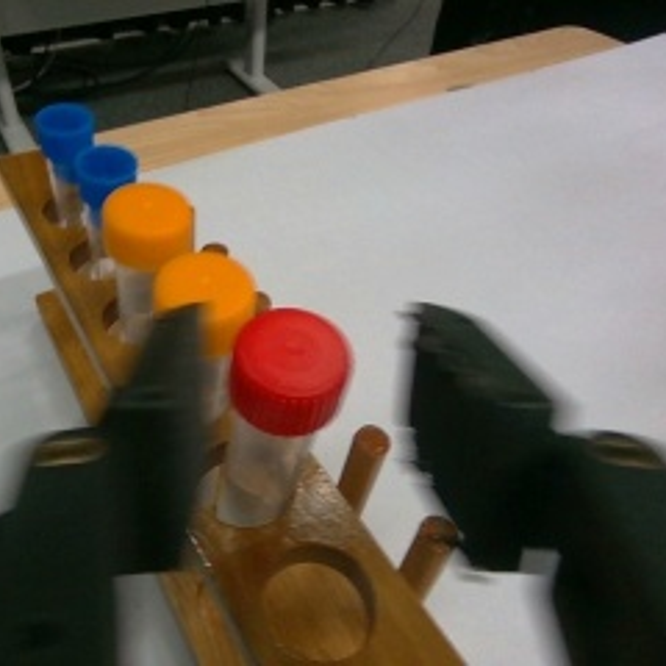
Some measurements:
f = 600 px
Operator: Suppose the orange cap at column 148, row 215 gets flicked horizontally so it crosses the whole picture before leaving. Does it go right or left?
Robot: Right.
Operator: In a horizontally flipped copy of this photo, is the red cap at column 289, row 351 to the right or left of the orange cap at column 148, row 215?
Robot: Left.
